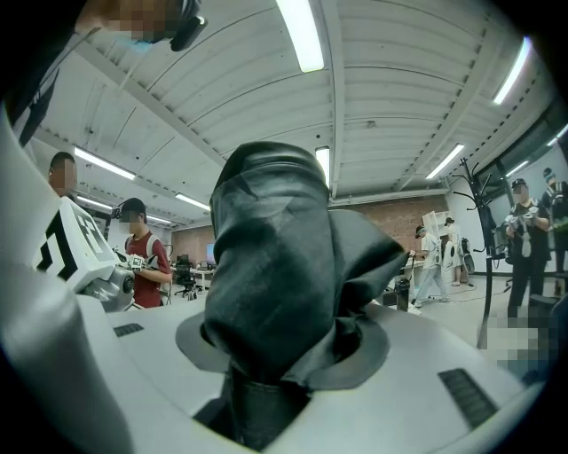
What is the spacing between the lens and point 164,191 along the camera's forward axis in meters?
2.942

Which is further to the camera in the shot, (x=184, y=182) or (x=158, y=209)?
(x=158, y=209)

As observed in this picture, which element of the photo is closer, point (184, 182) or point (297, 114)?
point (297, 114)

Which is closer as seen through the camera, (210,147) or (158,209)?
(210,147)

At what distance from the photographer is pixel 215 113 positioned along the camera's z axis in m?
1.359

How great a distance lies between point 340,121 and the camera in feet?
4.571

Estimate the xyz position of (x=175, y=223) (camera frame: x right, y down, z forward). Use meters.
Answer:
(-4.898, -0.100, 5.159)

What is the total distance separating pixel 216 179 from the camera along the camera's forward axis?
291.4cm

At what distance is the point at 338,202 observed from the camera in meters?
3.583

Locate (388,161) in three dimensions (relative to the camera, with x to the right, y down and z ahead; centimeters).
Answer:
(232.1, -142.1, 235.4)

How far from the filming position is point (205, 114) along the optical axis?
1.350m

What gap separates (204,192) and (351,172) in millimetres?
3924

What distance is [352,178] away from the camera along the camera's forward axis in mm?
3096

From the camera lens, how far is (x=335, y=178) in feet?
9.169

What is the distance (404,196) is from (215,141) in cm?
476.8

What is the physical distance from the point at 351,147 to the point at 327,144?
0.477m

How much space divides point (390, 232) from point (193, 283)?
6.324 m

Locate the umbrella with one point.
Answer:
(277,267)
